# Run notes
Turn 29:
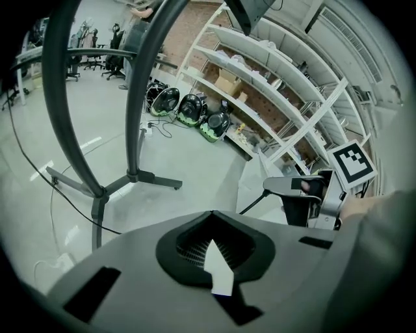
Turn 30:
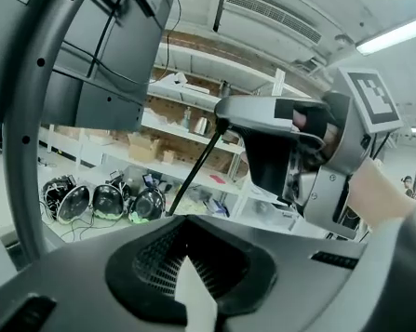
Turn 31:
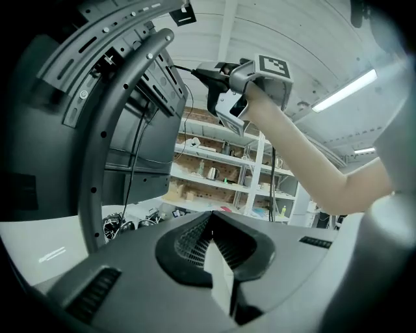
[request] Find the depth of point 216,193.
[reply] Approx. 2.11 m.
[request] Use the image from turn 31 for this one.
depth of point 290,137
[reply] Approx. 0.14 m.
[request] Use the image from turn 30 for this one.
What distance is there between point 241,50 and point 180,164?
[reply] Approx. 2.04 m.
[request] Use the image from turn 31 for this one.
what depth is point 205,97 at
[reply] Approx. 2.17 m.
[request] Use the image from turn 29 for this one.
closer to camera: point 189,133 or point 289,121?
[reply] Point 189,133.
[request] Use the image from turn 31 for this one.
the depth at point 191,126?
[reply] Approx. 1.72 m.
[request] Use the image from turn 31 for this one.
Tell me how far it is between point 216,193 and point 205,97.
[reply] Approx. 2.32 m.
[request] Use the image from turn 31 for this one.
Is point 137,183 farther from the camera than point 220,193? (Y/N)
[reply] N.
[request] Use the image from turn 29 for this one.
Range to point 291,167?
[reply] Approx. 1.57 m.
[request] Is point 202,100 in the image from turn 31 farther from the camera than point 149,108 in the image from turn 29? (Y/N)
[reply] Y.
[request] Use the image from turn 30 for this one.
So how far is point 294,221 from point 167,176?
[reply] Approx. 1.98 m.
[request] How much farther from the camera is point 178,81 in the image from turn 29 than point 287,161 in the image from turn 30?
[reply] 1.73 m.
